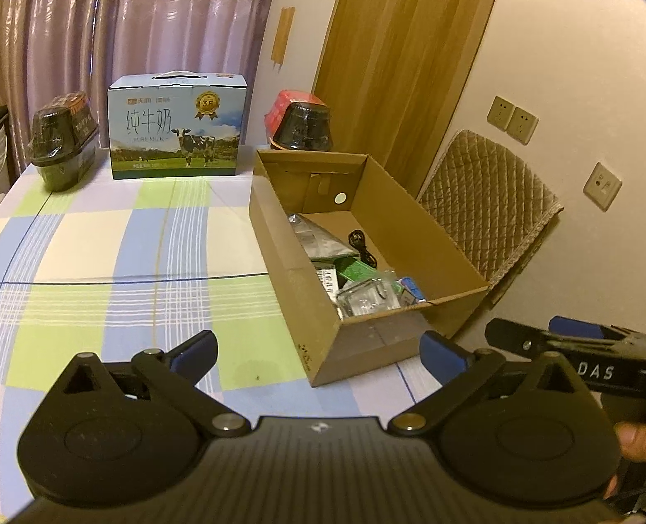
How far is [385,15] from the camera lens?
0.608 meters

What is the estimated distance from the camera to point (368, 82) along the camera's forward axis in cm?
74.5

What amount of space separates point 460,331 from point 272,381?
89.5cm

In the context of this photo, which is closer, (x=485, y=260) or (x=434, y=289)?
(x=434, y=289)

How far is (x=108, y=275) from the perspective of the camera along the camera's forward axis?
1.178ft

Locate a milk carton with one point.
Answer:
[176,128]

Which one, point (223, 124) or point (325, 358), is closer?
point (325, 358)

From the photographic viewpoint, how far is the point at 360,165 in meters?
0.548

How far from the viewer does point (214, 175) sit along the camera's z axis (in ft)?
1.945

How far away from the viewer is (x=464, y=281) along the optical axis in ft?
1.331

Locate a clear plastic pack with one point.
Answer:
(367, 299)

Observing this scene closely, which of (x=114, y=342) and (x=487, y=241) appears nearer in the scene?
(x=114, y=342)

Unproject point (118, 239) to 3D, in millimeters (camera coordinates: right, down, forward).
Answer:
(-318, -36, 412)

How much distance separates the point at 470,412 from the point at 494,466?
0.018m

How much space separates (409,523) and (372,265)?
0.508 m

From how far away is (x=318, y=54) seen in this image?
2.267 ft

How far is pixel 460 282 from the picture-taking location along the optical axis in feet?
1.356

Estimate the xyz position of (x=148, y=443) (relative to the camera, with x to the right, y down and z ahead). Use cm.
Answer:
(-3.5, 3.7, 4.8)

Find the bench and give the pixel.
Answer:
(118,252)

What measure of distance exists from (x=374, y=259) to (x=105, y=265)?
0.438 m
